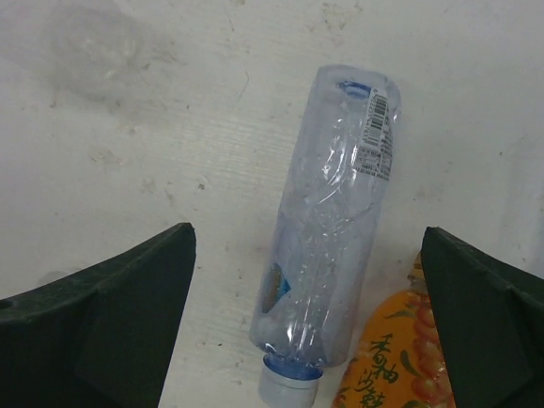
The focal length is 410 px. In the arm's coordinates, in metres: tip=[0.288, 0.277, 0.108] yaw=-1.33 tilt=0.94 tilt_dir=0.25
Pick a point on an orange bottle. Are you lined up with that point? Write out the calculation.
Orange bottle: pixel (394, 377)
Going straight down, the gripper lands at: (309, 224)
Offset right in the image ≈ 0.040 m
Offset up in the image ≈ -0.071 m
Image right, in the arm's axes = (cos(yaw), sin(yaw)) = (cos(-1.33), sin(-1.33)) = (0.238, -0.971)
Image up, in the arm's axes = (-sin(yaw), cos(yaw)) = (0.971, 0.238)
Move = offset right × image right + offset up × image up = 0.040 × (0.238, -0.971) + (-0.071) × (0.971, 0.238) = (-0.059, -0.056) m
Goal = tip + move = (0.288, 0.277) + (-0.059, -0.056) = (0.229, 0.221) m
Distance to move = √((-0.059)² + (-0.056)²) = 0.081 m
Lined up (within 0.02 m)? 0.081 ≥ 0.02, so no
